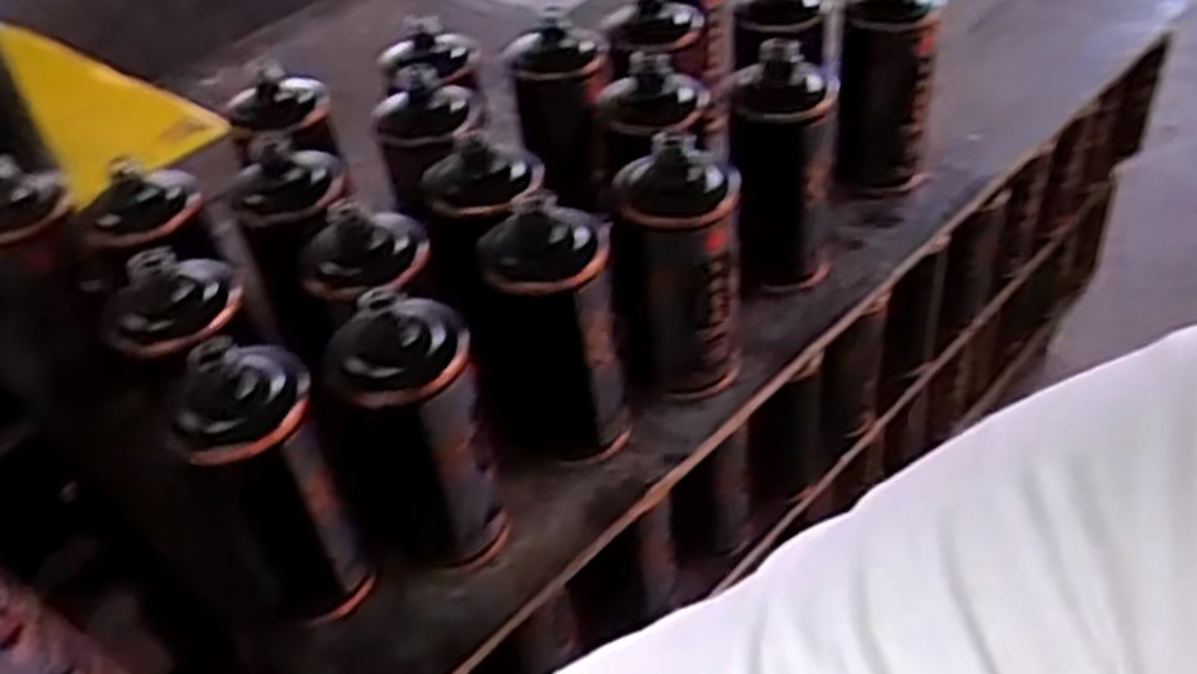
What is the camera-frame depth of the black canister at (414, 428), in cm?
62.0
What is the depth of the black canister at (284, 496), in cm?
60.7
